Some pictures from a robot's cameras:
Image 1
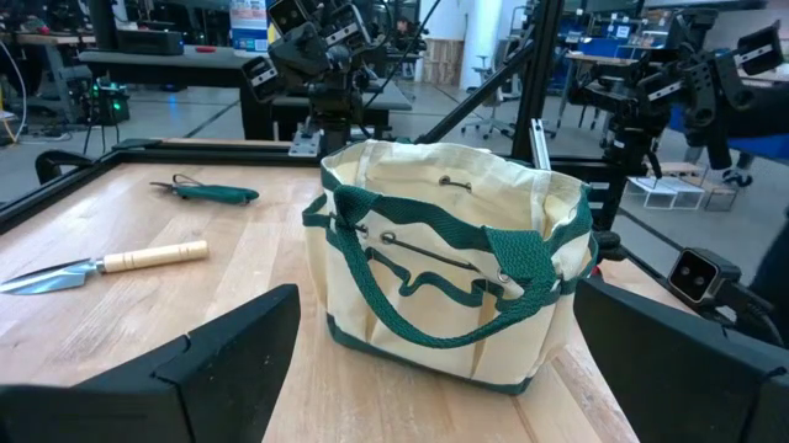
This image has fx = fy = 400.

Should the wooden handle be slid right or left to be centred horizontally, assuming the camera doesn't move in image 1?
Right.
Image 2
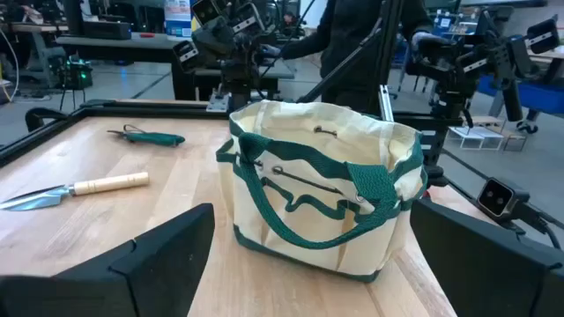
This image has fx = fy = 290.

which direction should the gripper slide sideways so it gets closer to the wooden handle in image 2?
Left.
